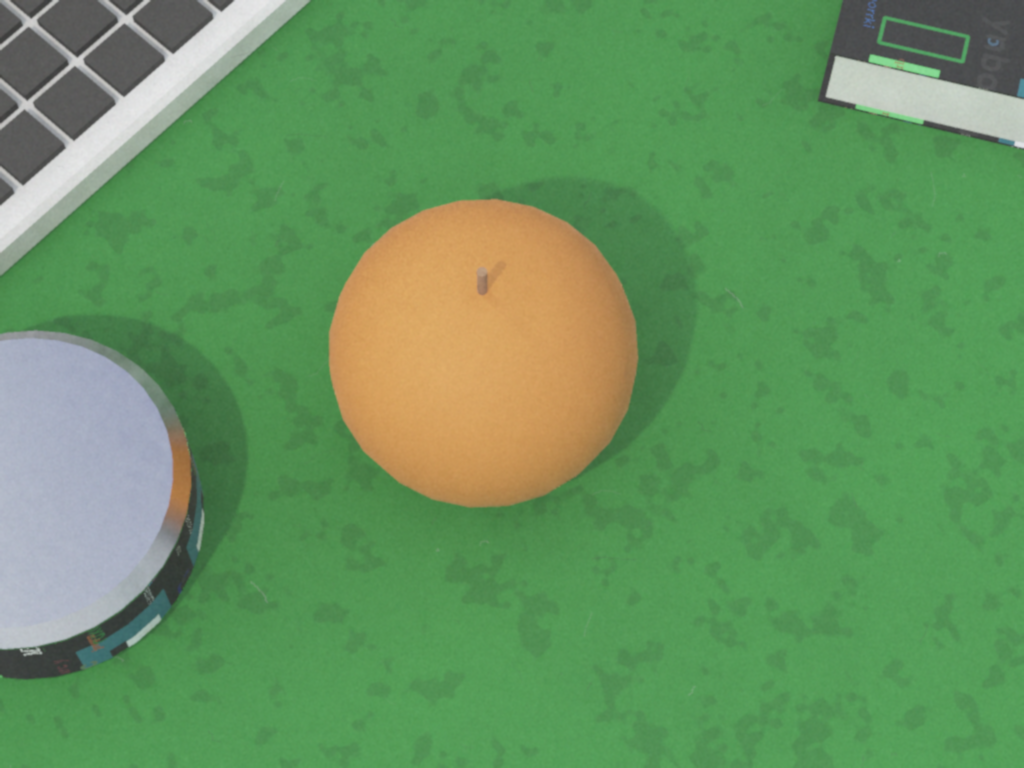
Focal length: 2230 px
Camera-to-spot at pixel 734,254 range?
61.9 cm.
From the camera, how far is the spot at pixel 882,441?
59.7 cm.
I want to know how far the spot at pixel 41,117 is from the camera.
62.0 cm.
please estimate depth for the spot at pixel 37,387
56.4 cm.
